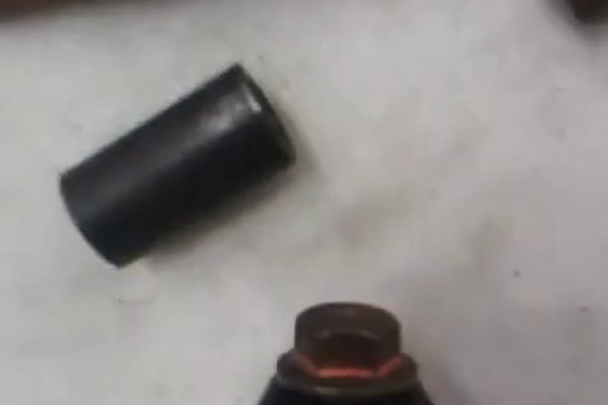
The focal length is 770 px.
Please, the length of the spare sleeve? In cm, please. Use a full sentence.
Answer: Judging from the image, the spare sleeve is about 3.7 cm long.
From the camera's point of view, is the spare sleeve or the bolt farther away? Use a full sentence.
Answer: Depth comparison of the bolt and the spare sleeve: the farther is the spare sleeve.
the spare sleeve how wide
In cm, please. Tell me briefly.
Answer: Edge to edge, the spare sleeve spans 1.8 cm.
